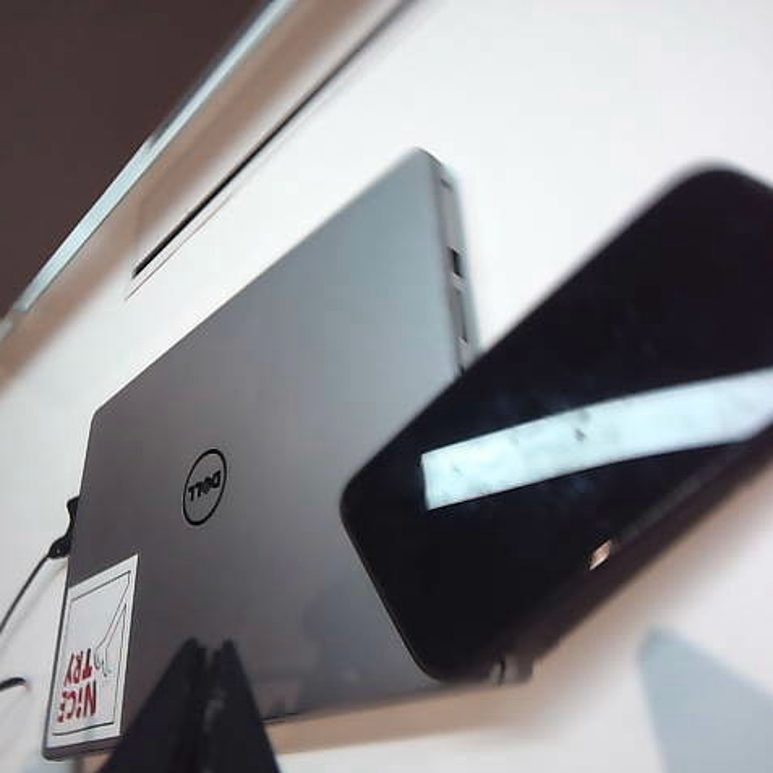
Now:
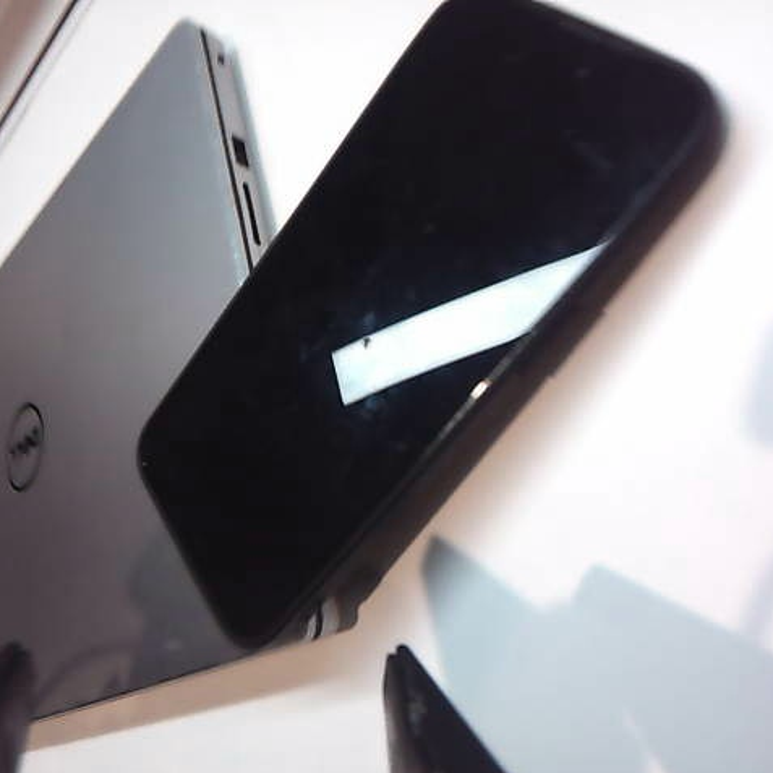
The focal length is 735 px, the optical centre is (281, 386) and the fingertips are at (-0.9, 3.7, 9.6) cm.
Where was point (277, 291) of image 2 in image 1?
[494, 382]
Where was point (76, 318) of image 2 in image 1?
[274, 381]
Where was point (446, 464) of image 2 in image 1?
[648, 544]
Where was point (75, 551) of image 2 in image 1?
[249, 586]
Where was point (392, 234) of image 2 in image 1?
[613, 347]
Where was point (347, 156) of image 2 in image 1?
[577, 285]
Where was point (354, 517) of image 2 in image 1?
[555, 579]
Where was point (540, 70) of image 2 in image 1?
[761, 237]
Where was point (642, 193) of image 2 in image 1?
out of view
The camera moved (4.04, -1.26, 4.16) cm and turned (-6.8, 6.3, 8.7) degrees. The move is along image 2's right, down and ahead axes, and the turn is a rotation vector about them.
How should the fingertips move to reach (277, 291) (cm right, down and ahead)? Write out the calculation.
In image 1: (494, 382)
Lens distortion: small
Without the rotation = (494, 382) rotated by (6.8, -6.3, -8.7) degrees = (401, 270)
Parallax in x = 401 - 277 = 124 px
Pixels from centre = 401 - 281 = 120 px
Depth = (focal length × move right - pixels from centre × move ahead) / parallax = (735 × 4.04 - 120 × 4.16) / 124 = (2969.4 - 499.2) / 124 = 2470.2 / 124 = 19.9 cm
Right of the camera = (x - centre x) × depth / focal length = (277 - 281) × 19.9 / 735 = -0.1 cm
Down from the camera = (y - centre y) × depth / focal length = (291 - 386) × 19.9 / 735 = -2.6 cm
Offset = (right, down, depth) - fingertips = (-0.1, -2.6, 19.9) - (-0.9, 3.7, 9.6) = (0.8, -6.3, 10.3) cm
Between the fingers? no
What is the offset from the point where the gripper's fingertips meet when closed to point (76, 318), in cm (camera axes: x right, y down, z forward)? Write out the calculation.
In image 1: (274, 381)
Lens distortion: small
Without the rotation = (274, 381) rotated by (6.8, -6.3, -8.7) degrees = (185, 301)
Parallax in x = 185 - 76 = 109 px
Pixels from centre = 185 - 281 = -96 px
Depth = (focal length × move right - pixels from centre × move ahead) / parallax = (735 × 4.04 - (-96) × 4.16) / 109 = (2969.4 - (-399.36)) / 109 = 3368.76 / 109 = 30.9 cm
Right of the camera = (x - centre x) × depth / focal length = (76 - 281) × 30.9 / 735 = -8.6 cm
Down from the camera = (y - centre y) × depth / focal length = (318 - 386) × 30.9 / 735 = -2.9 cm
Offset = (right, down, depth) - fingertips = (-8.6, -2.9, 30.9) - (-0.9, 3.7, 9.6) = (-7.7, -6.6, 21.3) cm
Between the fingers? no
